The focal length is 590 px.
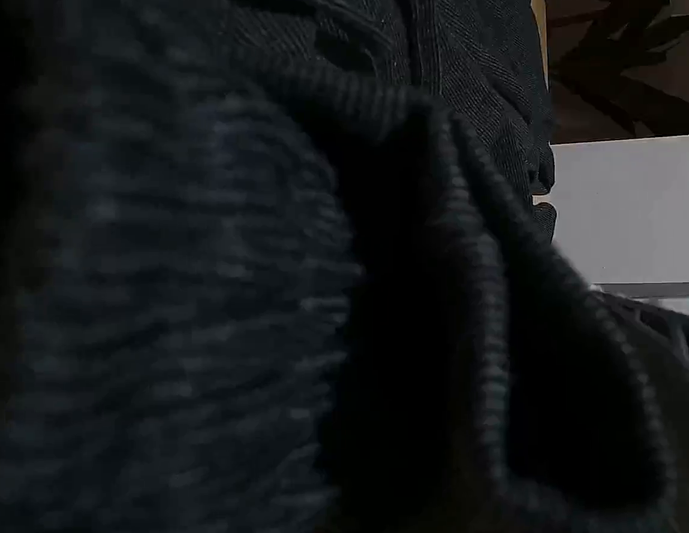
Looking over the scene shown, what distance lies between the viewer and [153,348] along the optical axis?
0.187 feet

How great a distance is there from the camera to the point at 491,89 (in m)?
0.249

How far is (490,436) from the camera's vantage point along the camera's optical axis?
0.203ft

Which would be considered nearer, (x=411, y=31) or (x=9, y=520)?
(x=9, y=520)

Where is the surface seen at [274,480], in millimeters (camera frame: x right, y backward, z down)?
(-8, -69, 24)

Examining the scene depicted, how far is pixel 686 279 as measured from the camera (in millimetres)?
737

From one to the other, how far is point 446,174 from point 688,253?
0.802 m

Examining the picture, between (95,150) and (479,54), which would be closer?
(95,150)

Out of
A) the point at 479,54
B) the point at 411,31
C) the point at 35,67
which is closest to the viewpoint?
the point at 35,67

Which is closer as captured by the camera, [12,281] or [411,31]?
[12,281]

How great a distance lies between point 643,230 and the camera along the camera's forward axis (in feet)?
2.496

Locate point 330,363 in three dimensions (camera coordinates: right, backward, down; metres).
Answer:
(-0.002, -0.073, 0.012)

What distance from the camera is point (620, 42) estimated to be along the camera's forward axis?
108.0 cm

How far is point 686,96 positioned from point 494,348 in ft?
4.332

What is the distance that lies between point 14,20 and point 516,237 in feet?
0.184

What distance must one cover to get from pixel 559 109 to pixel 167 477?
1.246m

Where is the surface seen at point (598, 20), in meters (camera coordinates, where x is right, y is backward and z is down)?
(0.514, -1.074, -0.490)

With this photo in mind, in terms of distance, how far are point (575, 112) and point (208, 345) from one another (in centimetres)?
124.0

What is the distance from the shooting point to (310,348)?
0.071m

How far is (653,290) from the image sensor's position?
79.6 centimetres

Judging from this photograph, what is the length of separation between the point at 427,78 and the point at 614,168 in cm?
68.6

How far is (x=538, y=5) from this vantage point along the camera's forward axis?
23.11 inches

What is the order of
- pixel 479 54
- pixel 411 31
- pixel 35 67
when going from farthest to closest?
pixel 479 54 → pixel 411 31 → pixel 35 67
